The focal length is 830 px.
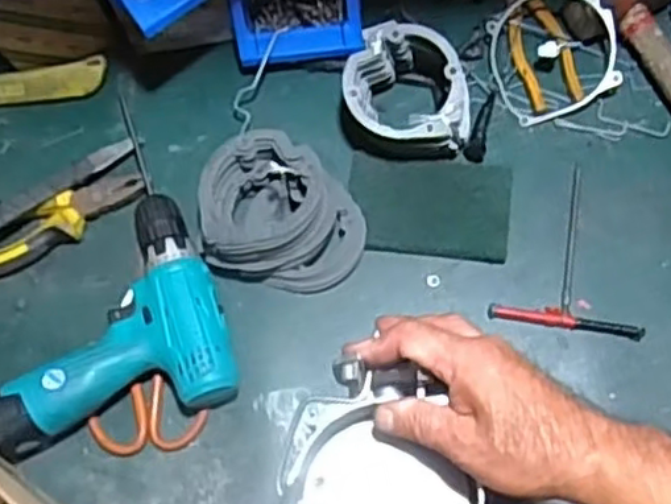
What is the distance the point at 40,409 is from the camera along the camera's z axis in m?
0.652

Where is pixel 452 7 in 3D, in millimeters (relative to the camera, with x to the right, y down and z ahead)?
(114, -236, 798)

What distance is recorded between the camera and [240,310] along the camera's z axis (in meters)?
0.716

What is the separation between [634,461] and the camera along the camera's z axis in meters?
0.395

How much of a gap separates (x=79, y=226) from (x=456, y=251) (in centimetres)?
33.2

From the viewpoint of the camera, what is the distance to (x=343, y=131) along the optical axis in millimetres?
761

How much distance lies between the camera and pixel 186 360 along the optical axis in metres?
0.659

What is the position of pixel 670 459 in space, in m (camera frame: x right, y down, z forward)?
(0.163, 0.101, 0.390)

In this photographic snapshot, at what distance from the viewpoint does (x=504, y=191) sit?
28.78 inches

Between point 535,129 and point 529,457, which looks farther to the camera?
point 535,129

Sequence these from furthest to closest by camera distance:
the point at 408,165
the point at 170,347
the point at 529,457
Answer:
the point at 408,165
the point at 170,347
the point at 529,457

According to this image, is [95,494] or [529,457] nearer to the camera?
[529,457]

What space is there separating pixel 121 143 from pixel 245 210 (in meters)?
0.134

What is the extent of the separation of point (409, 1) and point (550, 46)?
147mm

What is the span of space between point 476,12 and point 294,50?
7.11 inches

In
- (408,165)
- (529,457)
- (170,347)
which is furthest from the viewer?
(408,165)

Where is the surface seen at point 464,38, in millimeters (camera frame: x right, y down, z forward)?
(124, -204, 788)

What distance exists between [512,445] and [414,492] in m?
0.101

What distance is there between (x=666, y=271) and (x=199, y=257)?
404mm

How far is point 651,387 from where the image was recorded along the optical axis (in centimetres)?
67.7

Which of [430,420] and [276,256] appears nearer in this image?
[430,420]

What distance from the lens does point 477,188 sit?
28.75 inches

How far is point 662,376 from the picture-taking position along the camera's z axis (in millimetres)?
679
